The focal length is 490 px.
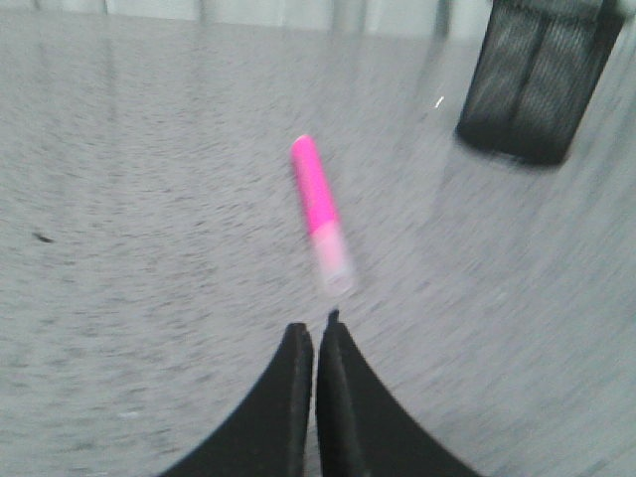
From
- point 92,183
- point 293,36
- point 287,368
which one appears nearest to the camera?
point 287,368

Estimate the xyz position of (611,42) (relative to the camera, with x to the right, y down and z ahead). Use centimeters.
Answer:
(17.3, -10.4, 29.2)

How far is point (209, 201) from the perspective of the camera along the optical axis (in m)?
0.254

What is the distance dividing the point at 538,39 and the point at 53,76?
0.341 m

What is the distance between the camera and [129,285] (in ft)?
0.640

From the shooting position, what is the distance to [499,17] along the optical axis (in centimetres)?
31.0

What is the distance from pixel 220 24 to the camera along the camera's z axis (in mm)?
568

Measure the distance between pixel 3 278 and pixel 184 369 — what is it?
0.085 m

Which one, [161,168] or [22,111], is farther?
[22,111]

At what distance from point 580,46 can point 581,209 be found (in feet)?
0.316

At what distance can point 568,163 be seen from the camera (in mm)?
351

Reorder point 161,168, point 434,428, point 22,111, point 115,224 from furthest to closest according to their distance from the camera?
point 22,111
point 161,168
point 115,224
point 434,428

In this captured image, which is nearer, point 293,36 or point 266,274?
point 266,274

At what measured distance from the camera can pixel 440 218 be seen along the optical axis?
0.884 ft

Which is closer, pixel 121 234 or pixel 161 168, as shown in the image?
pixel 121 234

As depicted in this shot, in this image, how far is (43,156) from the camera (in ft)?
0.890

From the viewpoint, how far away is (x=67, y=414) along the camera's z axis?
0.482 feet

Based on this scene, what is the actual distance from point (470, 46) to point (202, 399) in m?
0.585

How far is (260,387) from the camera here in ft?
0.273

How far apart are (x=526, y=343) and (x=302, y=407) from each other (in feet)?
0.485

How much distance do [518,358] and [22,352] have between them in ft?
0.580

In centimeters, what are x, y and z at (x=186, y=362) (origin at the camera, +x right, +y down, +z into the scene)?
(-4.5, 4.9, 16.8)

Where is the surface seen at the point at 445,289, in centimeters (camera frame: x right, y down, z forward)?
(5.7, 3.1, 21.9)
